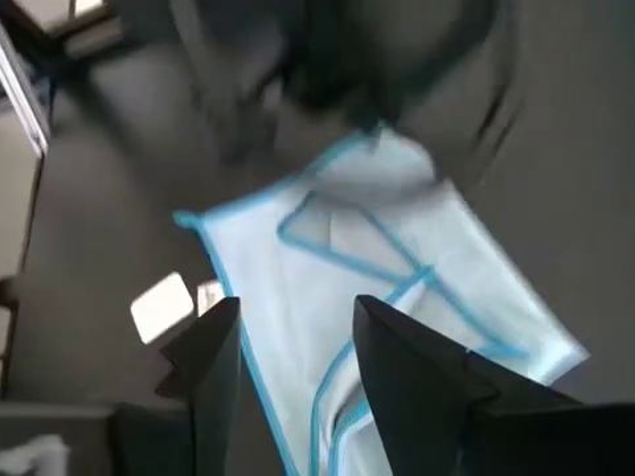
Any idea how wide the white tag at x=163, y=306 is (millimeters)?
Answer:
Approximately 49 millimeters.
